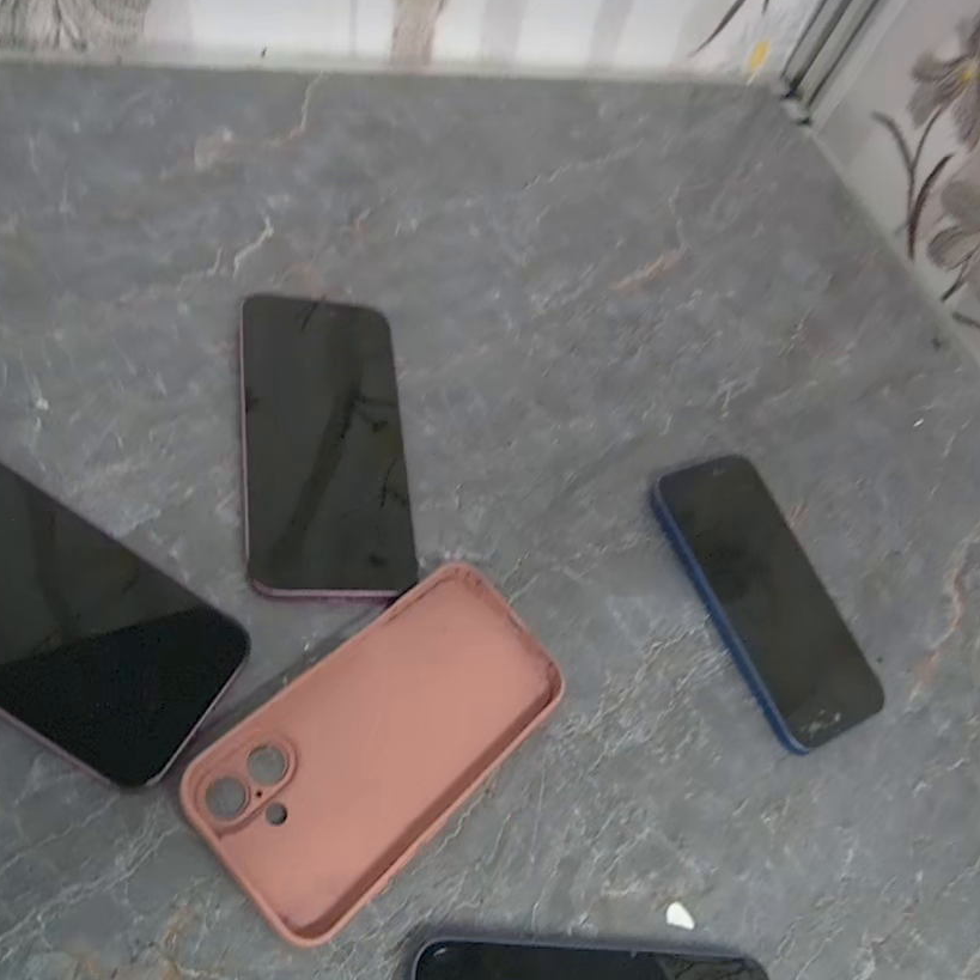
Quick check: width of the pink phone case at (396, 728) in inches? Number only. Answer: 3.0
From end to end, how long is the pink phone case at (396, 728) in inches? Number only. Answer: 5.9
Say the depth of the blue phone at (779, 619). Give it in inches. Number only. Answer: 15.7
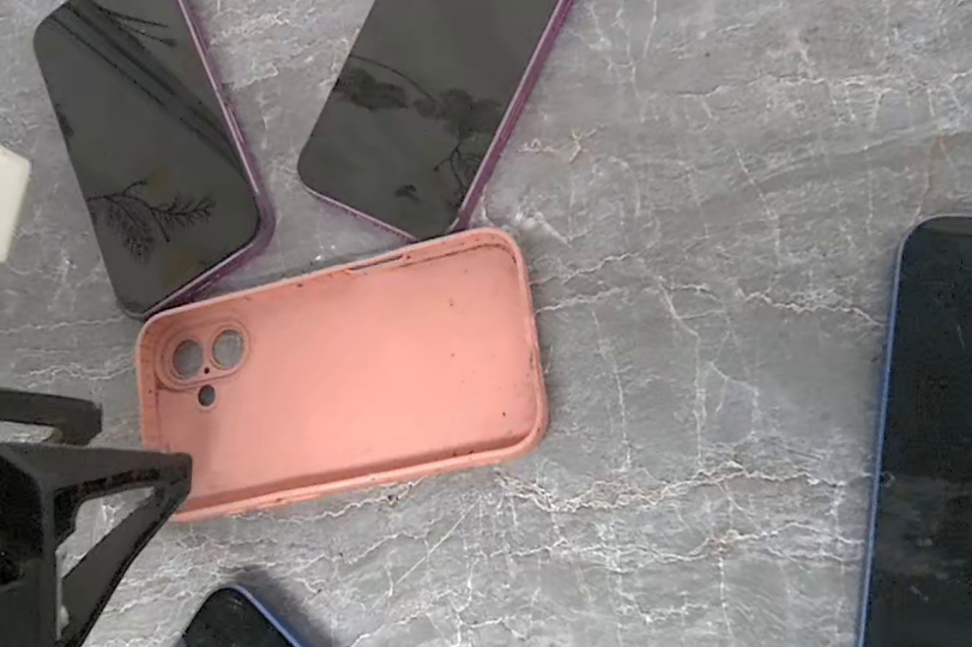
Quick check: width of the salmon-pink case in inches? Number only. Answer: 3.0
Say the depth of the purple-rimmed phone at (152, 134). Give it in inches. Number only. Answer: 12.9
